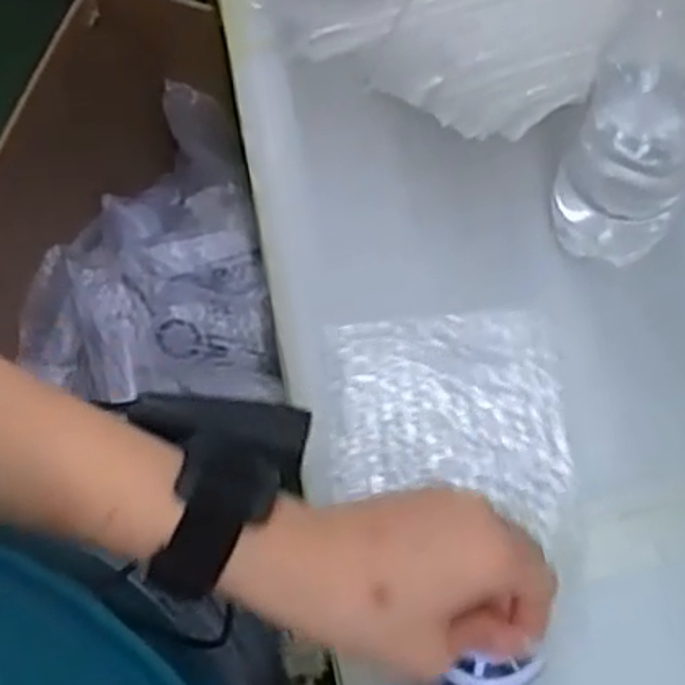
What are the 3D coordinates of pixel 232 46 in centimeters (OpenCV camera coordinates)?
(-6.8, -18.5, 63.1)

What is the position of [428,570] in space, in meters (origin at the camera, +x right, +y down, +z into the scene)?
(0.031, 0.082, 0.351)

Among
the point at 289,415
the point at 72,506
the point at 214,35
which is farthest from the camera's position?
the point at 214,35

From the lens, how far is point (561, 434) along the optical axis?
1.621ft

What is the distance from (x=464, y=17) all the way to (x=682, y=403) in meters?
0.224

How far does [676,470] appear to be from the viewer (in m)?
0.494

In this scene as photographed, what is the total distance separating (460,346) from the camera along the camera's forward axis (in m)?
0.520

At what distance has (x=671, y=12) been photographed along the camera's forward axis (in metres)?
0.389

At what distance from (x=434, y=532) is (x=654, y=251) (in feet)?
0.804

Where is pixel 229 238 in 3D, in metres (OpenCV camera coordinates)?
(-0.119, -0.109, 1.054)

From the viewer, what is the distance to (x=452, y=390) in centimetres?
50.5

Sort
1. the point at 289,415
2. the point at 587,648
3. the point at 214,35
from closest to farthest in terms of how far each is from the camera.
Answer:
the point at 289,415
the point at 587,648
the point at 214,35

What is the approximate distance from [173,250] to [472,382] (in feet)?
1.993

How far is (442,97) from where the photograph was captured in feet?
1.533

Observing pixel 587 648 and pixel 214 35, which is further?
pixel 214 35

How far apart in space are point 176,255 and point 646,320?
2.081 feet

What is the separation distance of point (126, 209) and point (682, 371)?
2.474 ft

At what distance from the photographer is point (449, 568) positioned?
13.90 inches

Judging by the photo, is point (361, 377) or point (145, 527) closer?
point (145, 527)

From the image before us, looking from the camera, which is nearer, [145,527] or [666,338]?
[145,527]

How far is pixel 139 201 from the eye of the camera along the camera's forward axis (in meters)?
1.151

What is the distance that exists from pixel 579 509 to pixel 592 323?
0.335 ft

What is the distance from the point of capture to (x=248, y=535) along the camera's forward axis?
0.341 m
